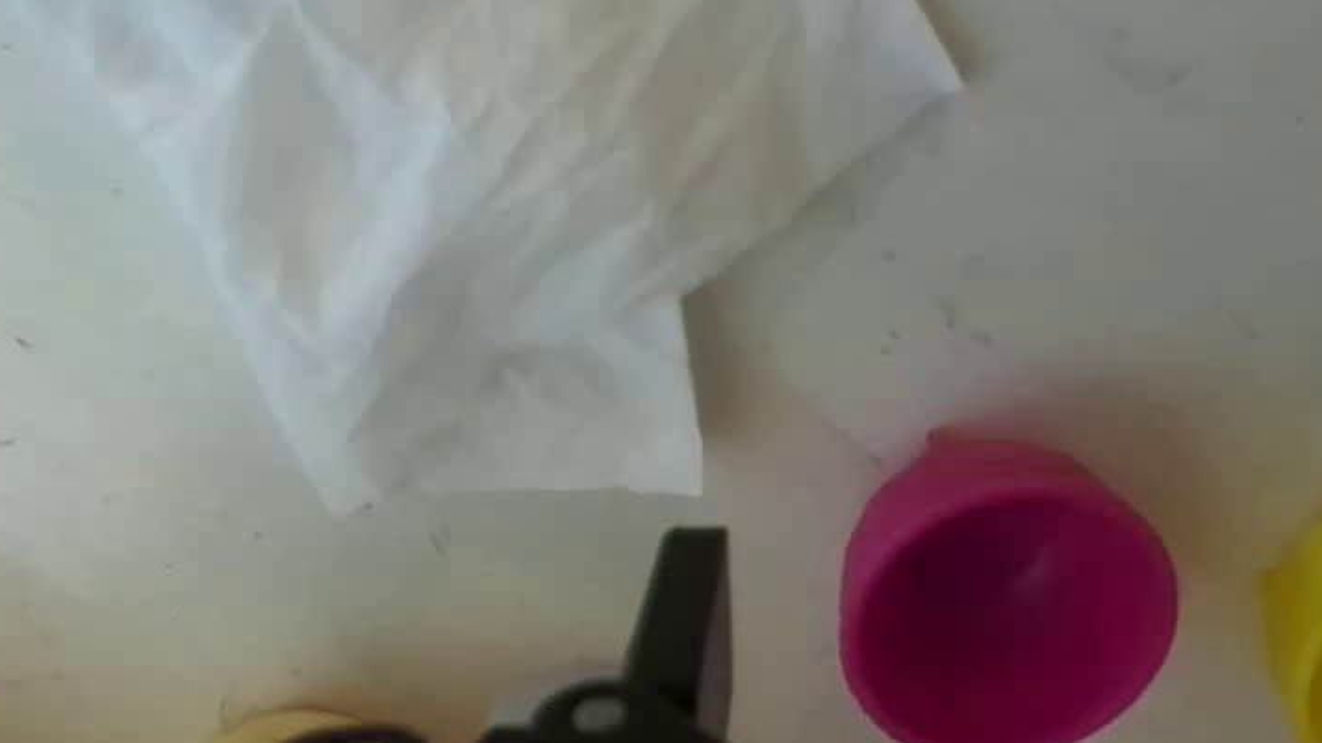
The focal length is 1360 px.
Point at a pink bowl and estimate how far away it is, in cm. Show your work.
Position in the image: (1005, 630)
Endpoints: (842, 581), (1174, 629)
Apparent size = sqrt((1174 - 842)^2 + (629 - 581)^2) = 335 px
True size: about 6.1 cm
Depth = focal length * true size / apparent size = 1360 * 6.1 / 335 = 24.8 cm
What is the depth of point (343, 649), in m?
0.252
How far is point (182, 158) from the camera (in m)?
0.186
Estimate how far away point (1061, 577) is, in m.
0.254
